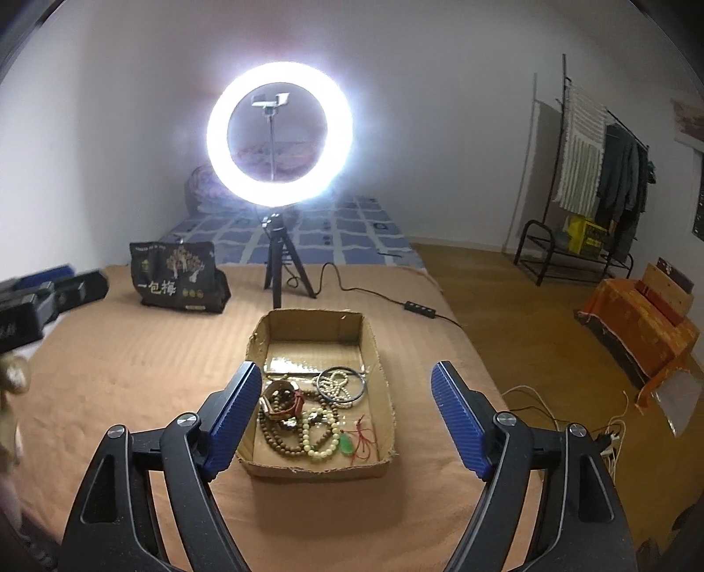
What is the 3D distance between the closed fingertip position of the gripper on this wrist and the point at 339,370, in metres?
0.288

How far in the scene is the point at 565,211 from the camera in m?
1.703

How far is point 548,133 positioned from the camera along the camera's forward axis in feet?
4.605

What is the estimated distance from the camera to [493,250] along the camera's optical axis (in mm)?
1936

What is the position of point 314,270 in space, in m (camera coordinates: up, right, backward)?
(0.058, -0.084, -0.702)

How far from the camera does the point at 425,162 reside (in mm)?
1567

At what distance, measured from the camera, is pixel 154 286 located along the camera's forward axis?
48.1cm

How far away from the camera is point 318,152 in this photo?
397mm

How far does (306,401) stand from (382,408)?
0.109 meters

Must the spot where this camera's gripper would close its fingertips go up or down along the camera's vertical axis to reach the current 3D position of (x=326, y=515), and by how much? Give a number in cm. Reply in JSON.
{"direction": "down", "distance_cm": 20.6}

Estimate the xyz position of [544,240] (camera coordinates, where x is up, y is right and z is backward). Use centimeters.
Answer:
(36.9, 140.7, -153.2)

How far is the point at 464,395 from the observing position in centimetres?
9.0

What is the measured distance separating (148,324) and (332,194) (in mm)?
1011

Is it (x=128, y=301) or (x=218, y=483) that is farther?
(x=128, y=301)

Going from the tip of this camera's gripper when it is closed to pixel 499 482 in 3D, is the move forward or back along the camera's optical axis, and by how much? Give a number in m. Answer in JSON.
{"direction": "back", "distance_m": 0.081}

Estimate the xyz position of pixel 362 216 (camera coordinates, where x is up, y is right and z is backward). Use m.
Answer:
(0.362, 0.074, -1.249)

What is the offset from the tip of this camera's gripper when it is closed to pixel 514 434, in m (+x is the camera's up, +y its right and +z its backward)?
(-0.008, 0.052, 0.065)

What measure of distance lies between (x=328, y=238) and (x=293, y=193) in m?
0.507

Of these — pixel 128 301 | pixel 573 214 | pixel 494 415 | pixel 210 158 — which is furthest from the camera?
pixel 573 214

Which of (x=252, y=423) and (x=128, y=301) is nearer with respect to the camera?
(x=252, y=423)

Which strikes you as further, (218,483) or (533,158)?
(533,158)

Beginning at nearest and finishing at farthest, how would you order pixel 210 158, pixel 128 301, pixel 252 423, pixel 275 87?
pixel 252 423 < pixel 275 87 < pixel 210 158 < pixel 128 301

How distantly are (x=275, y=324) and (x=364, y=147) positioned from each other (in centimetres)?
143.4

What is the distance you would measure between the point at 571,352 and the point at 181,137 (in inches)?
82.17

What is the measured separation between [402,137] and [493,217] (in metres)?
0.924

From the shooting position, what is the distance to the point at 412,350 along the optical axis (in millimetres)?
465

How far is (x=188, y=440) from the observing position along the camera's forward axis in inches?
2.52
